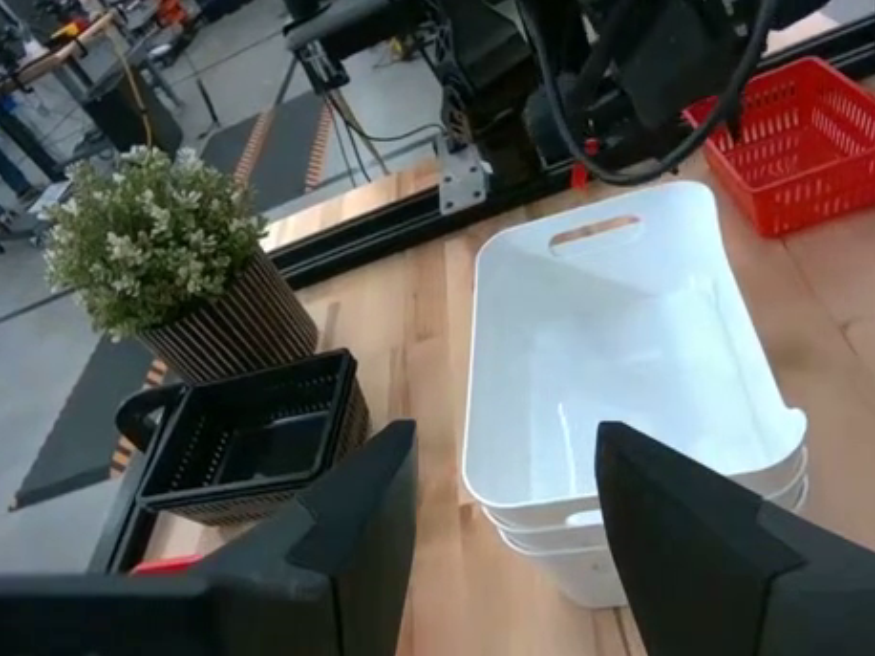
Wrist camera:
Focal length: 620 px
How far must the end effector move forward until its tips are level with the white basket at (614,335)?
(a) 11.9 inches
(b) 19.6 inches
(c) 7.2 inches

a

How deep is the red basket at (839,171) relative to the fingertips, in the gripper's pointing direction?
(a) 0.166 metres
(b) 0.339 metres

b

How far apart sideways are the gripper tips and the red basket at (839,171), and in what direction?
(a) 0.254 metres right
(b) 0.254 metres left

a

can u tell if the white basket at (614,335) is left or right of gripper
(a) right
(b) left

a

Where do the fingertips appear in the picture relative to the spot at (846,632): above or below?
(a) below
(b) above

b

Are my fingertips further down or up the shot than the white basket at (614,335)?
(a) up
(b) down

b

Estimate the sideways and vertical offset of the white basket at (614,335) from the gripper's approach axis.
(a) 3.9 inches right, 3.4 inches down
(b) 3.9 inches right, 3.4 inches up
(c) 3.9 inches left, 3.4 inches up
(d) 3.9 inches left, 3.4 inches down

a

